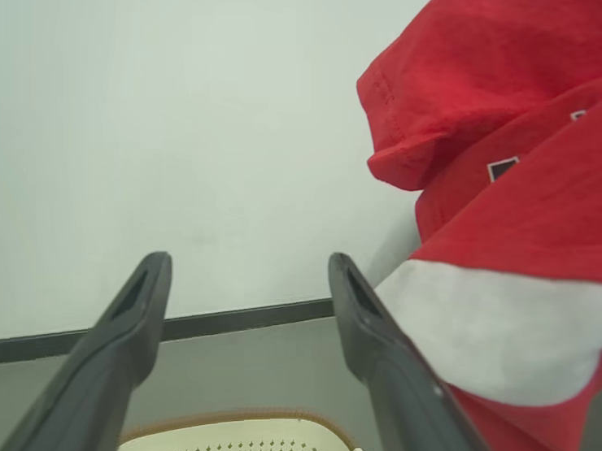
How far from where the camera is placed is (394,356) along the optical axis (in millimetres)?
91

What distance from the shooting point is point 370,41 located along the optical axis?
566mm

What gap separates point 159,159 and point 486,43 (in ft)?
1.452

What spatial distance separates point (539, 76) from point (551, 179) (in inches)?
2.32

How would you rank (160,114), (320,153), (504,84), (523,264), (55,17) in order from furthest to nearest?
(320,153) > (160,114) > (55,17) > (504,84) > (523,264)

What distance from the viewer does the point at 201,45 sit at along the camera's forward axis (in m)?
0.487

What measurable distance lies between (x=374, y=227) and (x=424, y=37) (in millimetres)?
557

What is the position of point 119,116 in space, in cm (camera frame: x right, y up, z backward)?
(-23.0, 14.0, -48.5)

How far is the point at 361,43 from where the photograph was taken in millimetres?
564

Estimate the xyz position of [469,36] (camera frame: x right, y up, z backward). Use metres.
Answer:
(0.072, 0.081, -0.185)

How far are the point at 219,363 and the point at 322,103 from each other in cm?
45.5

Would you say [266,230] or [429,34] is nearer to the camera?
[429,34]

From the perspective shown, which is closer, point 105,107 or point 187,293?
point 105,107

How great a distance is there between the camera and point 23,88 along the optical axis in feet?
1.404

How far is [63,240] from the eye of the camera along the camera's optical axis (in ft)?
1.734

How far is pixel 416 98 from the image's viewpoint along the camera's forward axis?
0.656 feet

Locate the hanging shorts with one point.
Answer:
(578,184)

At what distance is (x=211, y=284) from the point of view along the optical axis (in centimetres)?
66.6
